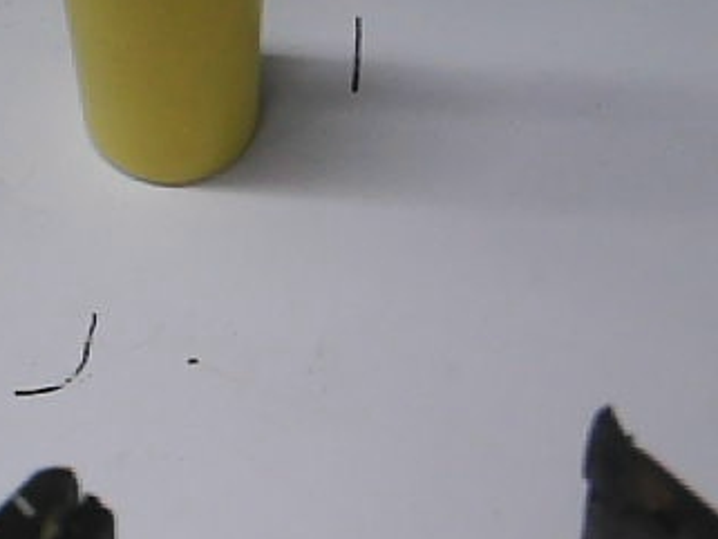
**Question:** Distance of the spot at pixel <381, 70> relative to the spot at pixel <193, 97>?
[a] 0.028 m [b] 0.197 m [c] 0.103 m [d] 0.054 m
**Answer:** c

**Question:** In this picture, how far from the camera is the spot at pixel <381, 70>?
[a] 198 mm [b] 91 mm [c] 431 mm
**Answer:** c

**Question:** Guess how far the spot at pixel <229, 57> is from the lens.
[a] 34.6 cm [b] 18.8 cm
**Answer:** a

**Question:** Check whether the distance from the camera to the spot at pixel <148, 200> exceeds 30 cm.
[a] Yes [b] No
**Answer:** a

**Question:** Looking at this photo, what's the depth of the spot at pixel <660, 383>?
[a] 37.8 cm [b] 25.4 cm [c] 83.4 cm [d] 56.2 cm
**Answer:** a

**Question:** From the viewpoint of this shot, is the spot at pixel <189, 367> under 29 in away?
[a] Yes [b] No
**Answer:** a

